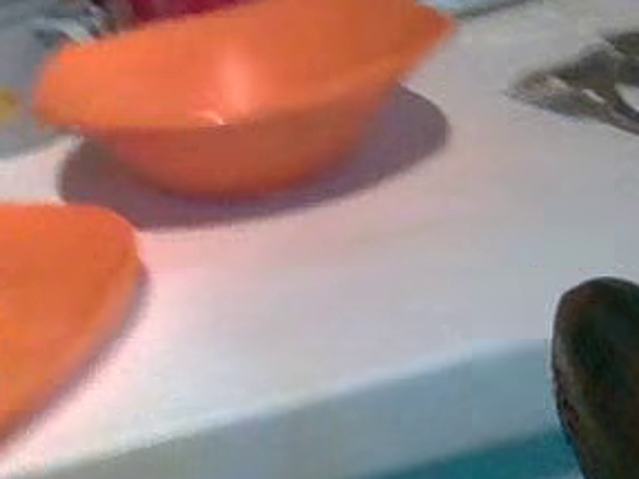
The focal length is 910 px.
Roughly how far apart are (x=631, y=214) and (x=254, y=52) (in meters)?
0.216

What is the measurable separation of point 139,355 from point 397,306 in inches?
3.38

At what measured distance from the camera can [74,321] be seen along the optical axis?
0.955 feet

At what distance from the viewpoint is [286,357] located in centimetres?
28.4

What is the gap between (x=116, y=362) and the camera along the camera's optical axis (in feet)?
0.955

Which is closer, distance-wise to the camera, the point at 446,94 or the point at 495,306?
the point at 495,306

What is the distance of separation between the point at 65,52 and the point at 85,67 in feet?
0.047

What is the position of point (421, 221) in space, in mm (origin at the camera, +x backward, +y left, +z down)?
(-355, -38, -7)

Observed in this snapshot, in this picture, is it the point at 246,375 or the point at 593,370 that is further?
the point at 246,375

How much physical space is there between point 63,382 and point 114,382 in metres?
0.017

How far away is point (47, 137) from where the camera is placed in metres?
0.502

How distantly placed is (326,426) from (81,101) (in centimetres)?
22.5

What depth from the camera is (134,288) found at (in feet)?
1.095

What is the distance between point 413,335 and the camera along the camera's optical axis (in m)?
0.286

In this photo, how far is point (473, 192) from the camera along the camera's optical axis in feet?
1.219

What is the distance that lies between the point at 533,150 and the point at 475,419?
15.6 cm

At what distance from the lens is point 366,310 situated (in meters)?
0.303

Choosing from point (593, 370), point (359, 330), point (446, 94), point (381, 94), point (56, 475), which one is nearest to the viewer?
point (593, 370)

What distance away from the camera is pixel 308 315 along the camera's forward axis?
0.304 m

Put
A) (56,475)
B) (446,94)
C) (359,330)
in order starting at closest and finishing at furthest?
(56,475) < (359,330) < (446,94)

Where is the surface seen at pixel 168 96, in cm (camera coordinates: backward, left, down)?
(-45.9, 7.7, -7.3)

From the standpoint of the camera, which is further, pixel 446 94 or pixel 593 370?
pixel 446 94

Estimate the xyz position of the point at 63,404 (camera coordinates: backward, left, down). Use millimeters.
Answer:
(-273, 78, 51)
